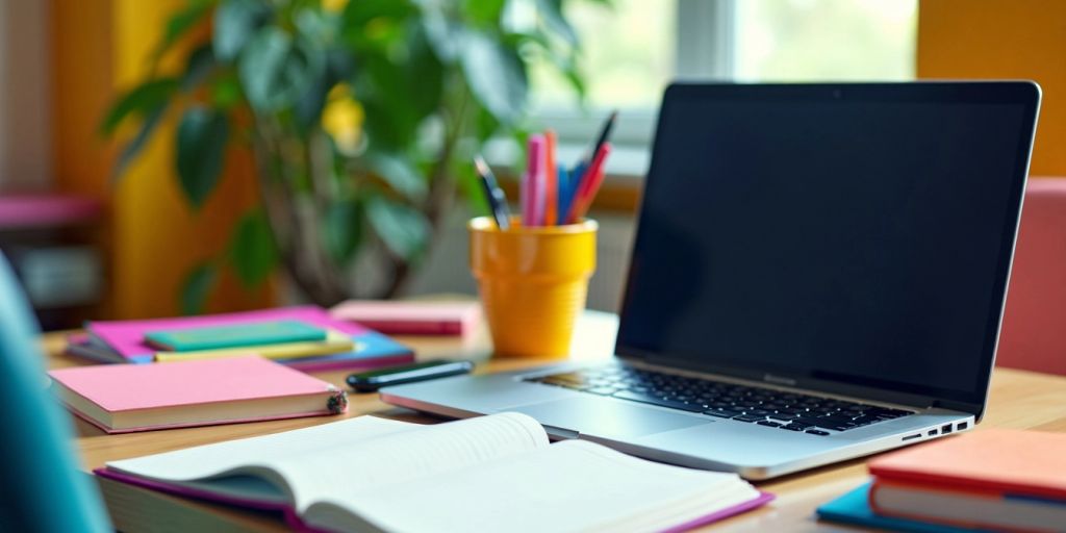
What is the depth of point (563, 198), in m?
1.235
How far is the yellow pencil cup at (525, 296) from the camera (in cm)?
119.7
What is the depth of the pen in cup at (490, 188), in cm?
123.0
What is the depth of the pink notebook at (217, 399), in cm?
95.3
